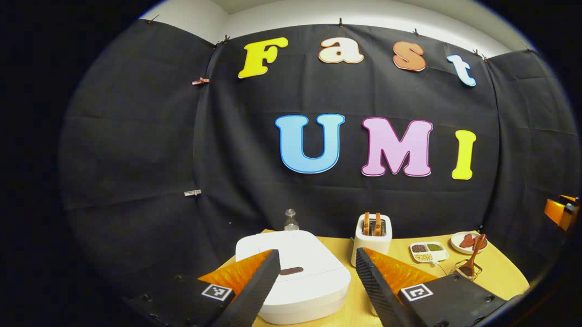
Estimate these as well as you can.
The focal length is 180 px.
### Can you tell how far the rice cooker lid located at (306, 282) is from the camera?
Around 25.6 centimeters

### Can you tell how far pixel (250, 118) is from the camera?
Around 86.8 centimeters

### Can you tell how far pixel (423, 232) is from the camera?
Around 59.6 centimeters

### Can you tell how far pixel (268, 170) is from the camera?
Around 84.8 centimeters

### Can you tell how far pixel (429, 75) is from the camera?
Around 56.6 centimeters

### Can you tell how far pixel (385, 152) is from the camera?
Around 68.5 centimeters

